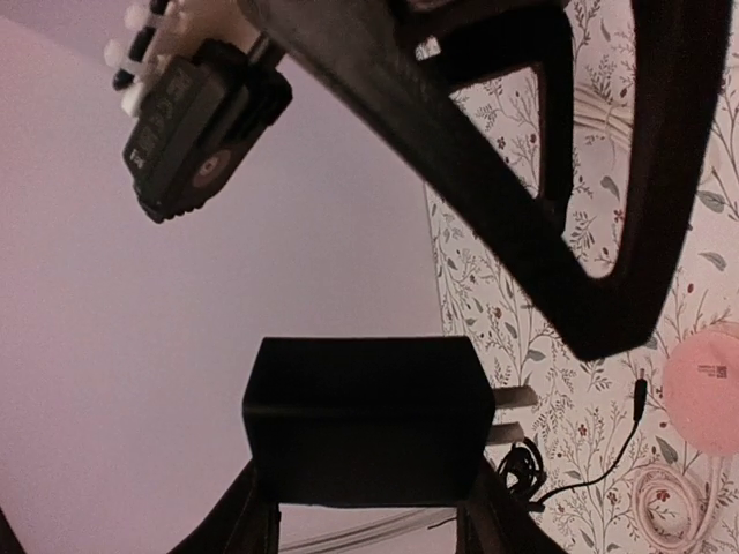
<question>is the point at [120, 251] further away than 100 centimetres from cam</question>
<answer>no</answer>
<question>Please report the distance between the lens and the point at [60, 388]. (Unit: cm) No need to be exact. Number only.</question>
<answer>51</answer>
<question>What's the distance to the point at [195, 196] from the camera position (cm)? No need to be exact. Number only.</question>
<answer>12</answer>
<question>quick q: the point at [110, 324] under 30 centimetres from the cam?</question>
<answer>no</answer>
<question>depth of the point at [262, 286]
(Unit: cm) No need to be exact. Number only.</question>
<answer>61</answer>
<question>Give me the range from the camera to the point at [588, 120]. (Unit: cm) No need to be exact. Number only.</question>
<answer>32</answer>
